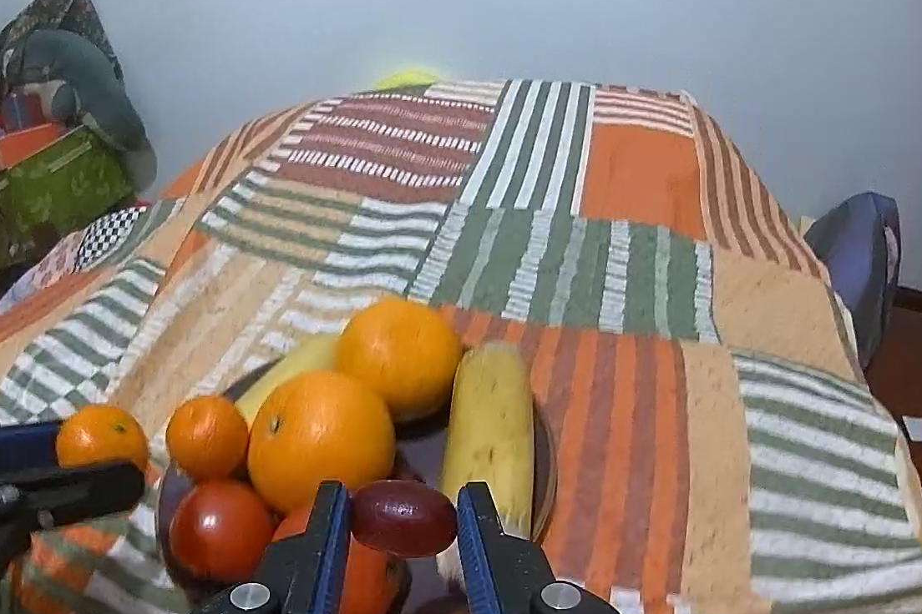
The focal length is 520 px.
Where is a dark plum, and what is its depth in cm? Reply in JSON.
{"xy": [402, 516], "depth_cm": 11.1}
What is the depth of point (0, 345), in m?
0.342
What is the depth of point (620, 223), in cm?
37.2
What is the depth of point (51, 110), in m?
1.121
